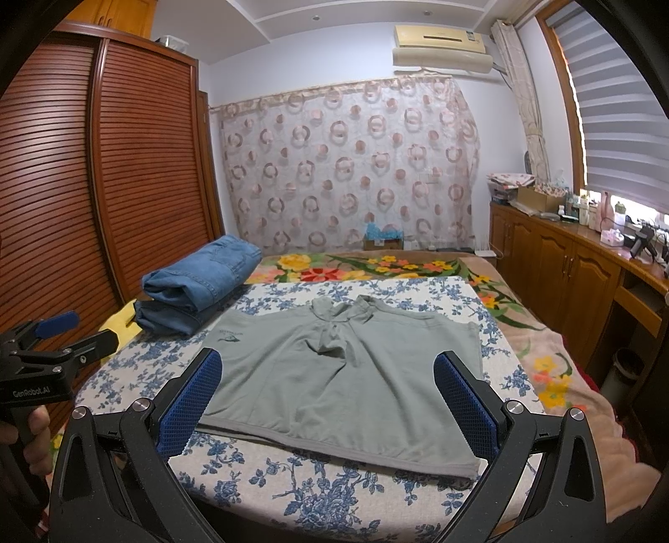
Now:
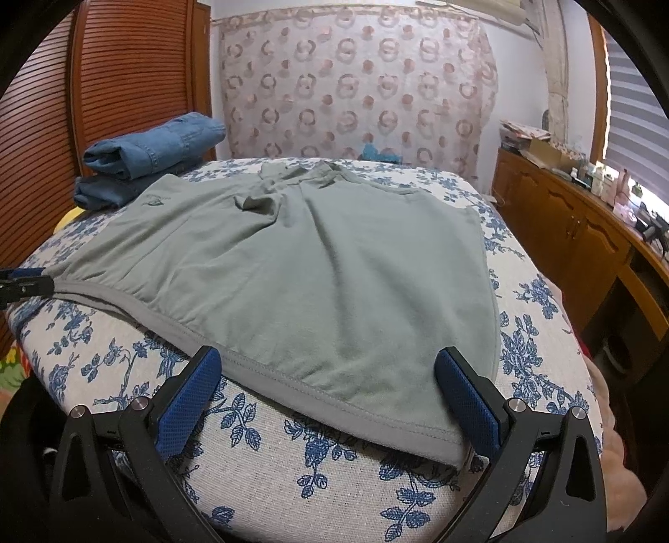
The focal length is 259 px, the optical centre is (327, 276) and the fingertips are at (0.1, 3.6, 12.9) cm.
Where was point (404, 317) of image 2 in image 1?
[437, 419]
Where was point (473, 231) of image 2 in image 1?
[474, 346]
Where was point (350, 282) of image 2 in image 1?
[407, 405]
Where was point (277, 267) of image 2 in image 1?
[362, 400]
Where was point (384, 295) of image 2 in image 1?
[425, 409]
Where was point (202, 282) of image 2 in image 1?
[321, 416]
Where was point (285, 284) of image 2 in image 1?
[370, 410]
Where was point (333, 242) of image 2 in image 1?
[390, 378]
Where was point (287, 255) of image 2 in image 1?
[365, 390]
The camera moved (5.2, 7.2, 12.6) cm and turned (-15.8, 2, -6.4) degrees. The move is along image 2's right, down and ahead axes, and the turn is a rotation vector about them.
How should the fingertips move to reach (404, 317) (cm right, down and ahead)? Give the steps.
In image 1: (437, 419)
Lens distortion: too large to triangulate
Estimated depth ≈ 13.7 cm
Right of the camera ≈ 4.3 cm
Down from the camera ≈ 2.3 cm
From the fingertips = (right, down, depth) − fingertips = (4.3, 2.3, 13.7) − (0.1, 3.6, 12.9) = (4.2, -1.3, 0.8) cm
Between the fingers? maybe
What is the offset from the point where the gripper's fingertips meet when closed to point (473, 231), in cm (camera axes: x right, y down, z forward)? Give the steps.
In image 1: (474, 346)
Lens distortion: too large to triangulate
Estimated depth ≈ 20.6 cm
Right of the camera ≈ 13.3 cm
Down from the camera ≈ -4.1 cm
From the fingertips = (right, down, depth) − fingertips = (13.3, -4.1, 20.6) − (0.1, 3.6, 12.9) = (13.2, -7.7, 7.7) cm
Between the fingers? no
